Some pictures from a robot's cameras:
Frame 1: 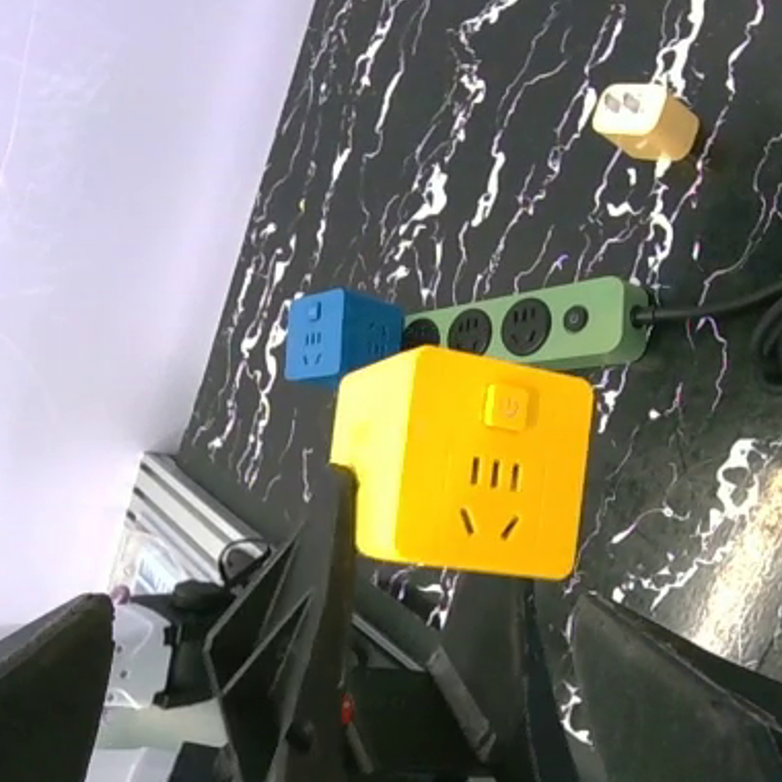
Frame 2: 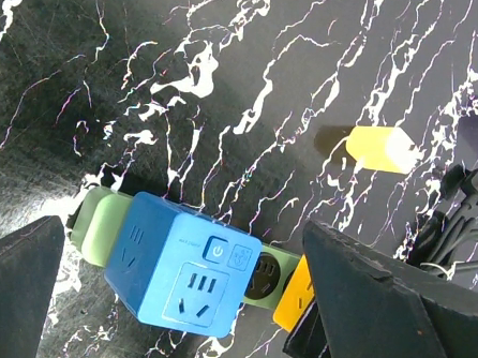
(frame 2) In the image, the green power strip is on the left.
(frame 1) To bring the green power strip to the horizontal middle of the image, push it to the left.
